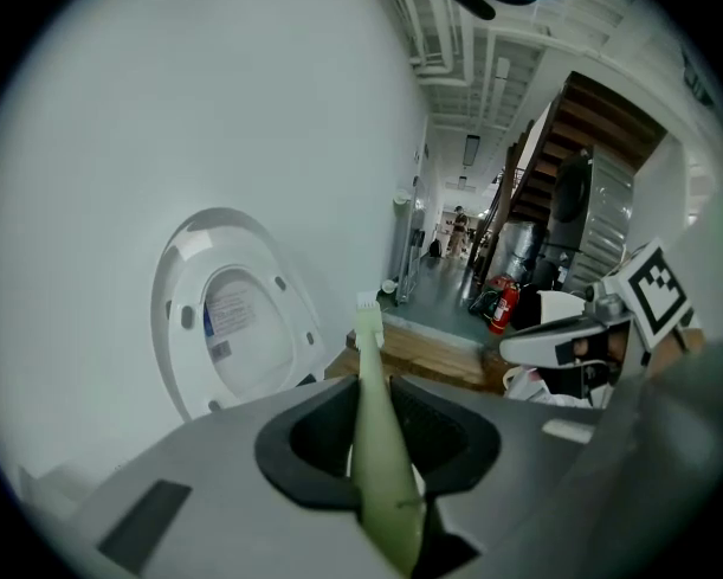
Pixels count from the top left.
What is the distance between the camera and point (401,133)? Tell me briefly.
Point (401,133) appears at a camera distance of 1.18 metres.

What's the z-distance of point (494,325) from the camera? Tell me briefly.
The scene depth at point (494,325) is 1.34 metres.

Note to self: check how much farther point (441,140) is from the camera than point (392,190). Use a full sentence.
From the camera, point (441,140) is more distant than point (392,190) by 1.04 metres.

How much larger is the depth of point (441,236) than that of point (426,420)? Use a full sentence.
The additional distance from the camera to point (441,236), beyond point (426,420), is 4.74 metres.

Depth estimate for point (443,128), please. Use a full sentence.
Relative to the camera, point (443,128) sits at a depth of 2.06 metres.

